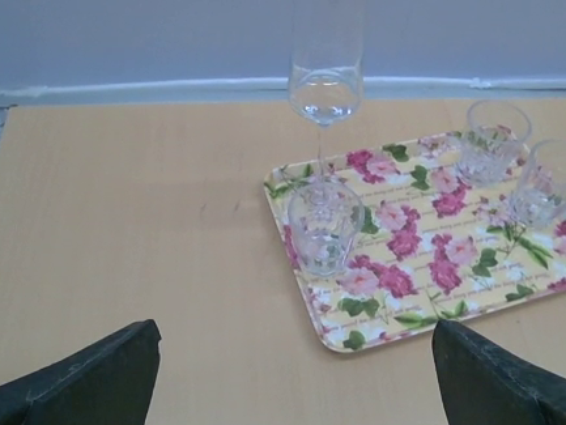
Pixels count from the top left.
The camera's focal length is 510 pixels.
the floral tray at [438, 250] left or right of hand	right
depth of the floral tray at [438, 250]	0.50 m
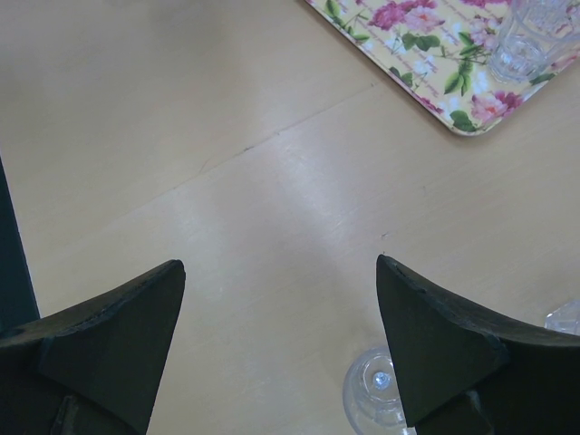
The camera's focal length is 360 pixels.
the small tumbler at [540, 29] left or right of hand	right
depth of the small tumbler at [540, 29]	0.33 m
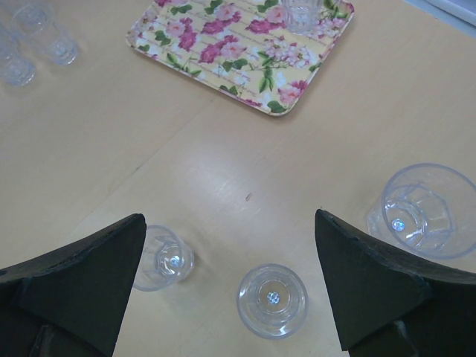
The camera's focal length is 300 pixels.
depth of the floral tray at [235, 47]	0.44 m
